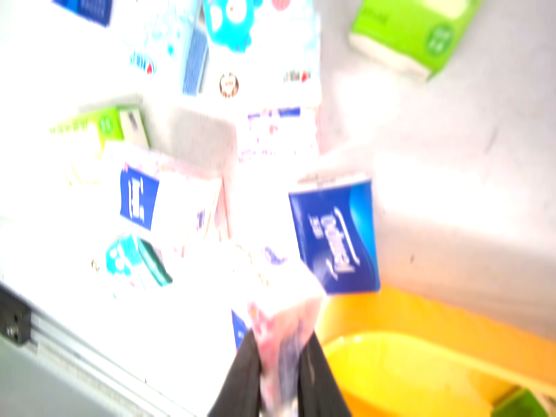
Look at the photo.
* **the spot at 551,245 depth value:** 148mm
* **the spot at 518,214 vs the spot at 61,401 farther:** the spot at 61,401
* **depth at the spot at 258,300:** 75mm
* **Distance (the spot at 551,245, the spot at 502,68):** 109mm
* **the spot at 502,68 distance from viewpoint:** 131mm
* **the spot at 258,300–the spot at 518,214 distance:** 177mm
